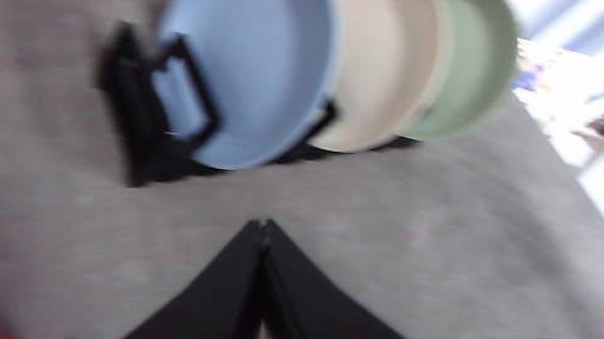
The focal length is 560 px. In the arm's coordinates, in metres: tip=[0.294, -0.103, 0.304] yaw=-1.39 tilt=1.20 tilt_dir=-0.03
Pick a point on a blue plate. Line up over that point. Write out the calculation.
Blue plate: at (255, 16)
Spot straight below the gripper: below the image
Offset right in the image ≈ 0.078 m
Offset up in the image ≈ 0.358 m
Image right, in the arm's axes = (cos(yaw), sin(yaw)) = (cos(-1.39), sin(-1.39)) = (0.180, -0.984)
Image up, in the arm's axes = (-sin(yaw), cos(yaw)) = (0.984, 0.180)
Move = offset right * image right + offset up * image up = 0.078 * (0.180, -0.984) + 0.358 * (0.984, 0.180) = (0.366, -0.012) m
Goal = tip + move = (0.294, -0.103) + (0.366, -0.012) = (0.660, -0.115) m
Distance to move = sqrt(0.366^2 + (-0.012)^2) = 0.366 m
Lined up to begin with (within 0.02 m)? 0.366 >= 0.02, so no
